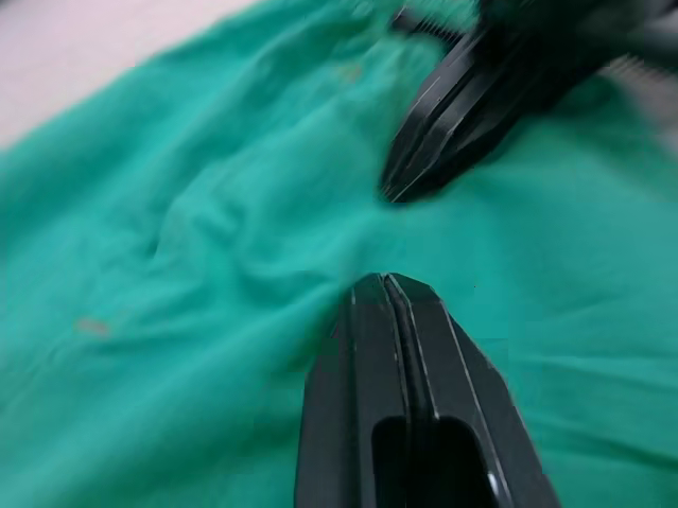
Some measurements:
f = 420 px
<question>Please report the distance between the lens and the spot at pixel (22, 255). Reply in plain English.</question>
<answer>It's 0.112 m away.</answer>
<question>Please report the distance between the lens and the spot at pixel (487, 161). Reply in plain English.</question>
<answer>It's 0.125 m away.</answer>
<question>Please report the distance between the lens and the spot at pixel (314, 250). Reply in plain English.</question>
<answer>It's 0.102 m away.</answer>
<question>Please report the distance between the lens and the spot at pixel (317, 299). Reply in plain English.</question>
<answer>It's 0.088 m away.</answer>
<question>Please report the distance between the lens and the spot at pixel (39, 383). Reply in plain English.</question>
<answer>It's 0.082 m away.</answer>
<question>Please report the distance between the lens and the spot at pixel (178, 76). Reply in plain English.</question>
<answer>It's 0.152 m away.</answer>
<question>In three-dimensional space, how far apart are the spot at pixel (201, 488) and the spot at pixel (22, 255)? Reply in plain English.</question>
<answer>Straight line: 0.085 m.</answer>
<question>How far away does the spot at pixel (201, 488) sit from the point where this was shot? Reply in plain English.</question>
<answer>I'd say 0.071 m.</answer>
